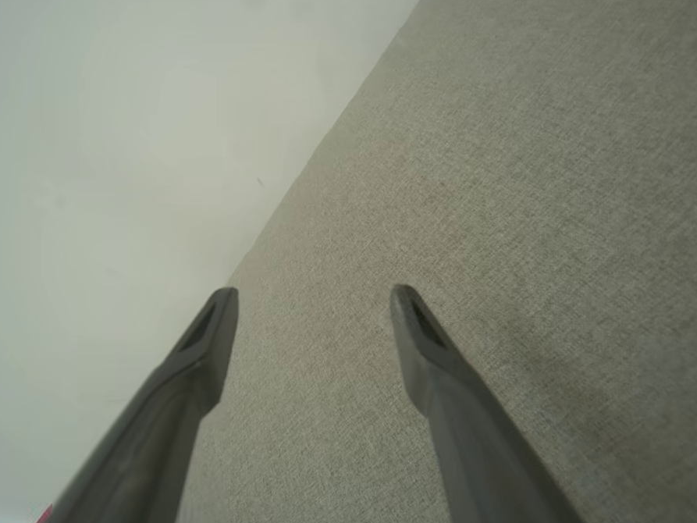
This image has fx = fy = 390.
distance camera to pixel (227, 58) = 0.483m
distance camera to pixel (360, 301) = 0.220m
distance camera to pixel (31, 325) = 0.617m
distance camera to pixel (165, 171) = 0.538m
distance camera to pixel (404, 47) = 0.335m
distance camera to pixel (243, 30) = 0.470m
